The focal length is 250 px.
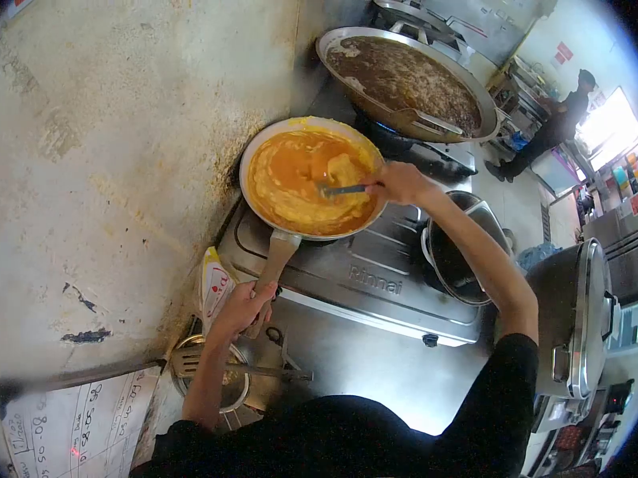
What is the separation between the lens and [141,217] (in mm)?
234

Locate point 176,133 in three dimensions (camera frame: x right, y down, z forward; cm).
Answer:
(-16.7, -12.7, 23.6)

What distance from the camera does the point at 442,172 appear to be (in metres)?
0.829

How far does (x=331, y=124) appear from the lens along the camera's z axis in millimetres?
565

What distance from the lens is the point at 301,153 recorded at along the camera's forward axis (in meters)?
0.534

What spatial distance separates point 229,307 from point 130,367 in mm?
202

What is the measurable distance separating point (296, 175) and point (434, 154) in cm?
60.3

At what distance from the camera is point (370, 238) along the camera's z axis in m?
0.555

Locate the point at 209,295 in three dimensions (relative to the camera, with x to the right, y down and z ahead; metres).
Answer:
(-0.179, 0.094, 0.368)

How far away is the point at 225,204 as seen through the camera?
491 millimetres

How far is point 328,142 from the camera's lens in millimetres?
552

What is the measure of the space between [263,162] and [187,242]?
0.233 m

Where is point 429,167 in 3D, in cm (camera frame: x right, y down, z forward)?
(41.3, -26.4, 82.8)

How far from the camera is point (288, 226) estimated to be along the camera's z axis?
469 mm

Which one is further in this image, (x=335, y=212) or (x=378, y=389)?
(x=378, y=389)

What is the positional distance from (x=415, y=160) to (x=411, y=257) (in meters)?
0.450

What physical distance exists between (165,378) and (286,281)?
383mm

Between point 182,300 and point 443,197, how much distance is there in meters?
0.499

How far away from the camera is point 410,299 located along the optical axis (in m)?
0.535

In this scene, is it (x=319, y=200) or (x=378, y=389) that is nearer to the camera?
(x=319, y=200)
